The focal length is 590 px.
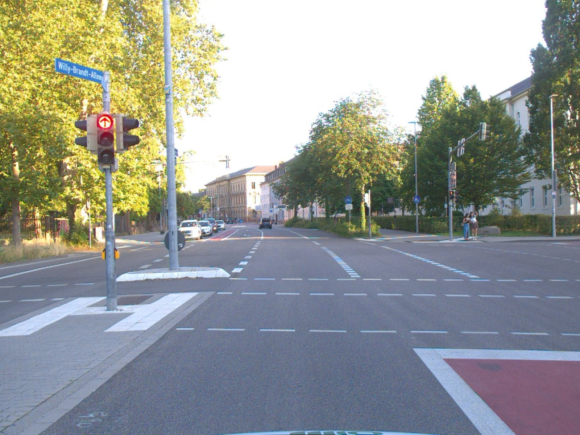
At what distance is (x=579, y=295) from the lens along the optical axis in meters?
11.9

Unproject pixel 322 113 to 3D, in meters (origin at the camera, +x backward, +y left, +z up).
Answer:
(-50.81, -2.84, 8.65)

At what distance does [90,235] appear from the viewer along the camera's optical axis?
3722 cm

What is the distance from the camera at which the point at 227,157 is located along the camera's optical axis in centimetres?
4166

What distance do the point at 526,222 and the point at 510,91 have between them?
26551mm

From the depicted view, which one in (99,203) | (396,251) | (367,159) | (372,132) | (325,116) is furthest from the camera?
(325,116)

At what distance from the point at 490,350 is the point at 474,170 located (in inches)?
1542

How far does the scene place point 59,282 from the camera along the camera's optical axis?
16.2m

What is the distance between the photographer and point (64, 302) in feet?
37.7

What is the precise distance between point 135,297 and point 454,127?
3811 cm

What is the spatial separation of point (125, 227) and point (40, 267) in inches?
1674

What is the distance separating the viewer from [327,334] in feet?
25.4

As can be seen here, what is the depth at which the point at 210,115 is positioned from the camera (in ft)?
139

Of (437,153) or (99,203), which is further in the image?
(437,153)

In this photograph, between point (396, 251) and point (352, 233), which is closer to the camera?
point (396, 251)

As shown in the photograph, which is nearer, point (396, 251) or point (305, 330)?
point (305, 330)

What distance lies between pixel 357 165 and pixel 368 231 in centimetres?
477

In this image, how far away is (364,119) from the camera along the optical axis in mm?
42170

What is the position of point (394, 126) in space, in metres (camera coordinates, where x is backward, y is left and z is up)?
(-41.79, -7.51, 6.20)

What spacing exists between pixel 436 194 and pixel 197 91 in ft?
66.4

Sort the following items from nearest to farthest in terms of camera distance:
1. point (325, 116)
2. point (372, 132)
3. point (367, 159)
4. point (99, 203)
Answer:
1. point (99, 203)
2. point (372, 132)
3. point (367, 159)
4. point (325, 116)

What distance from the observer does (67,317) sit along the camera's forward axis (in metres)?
9.62

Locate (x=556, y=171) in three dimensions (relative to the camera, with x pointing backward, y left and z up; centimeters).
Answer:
(-4189, -1933, 319)
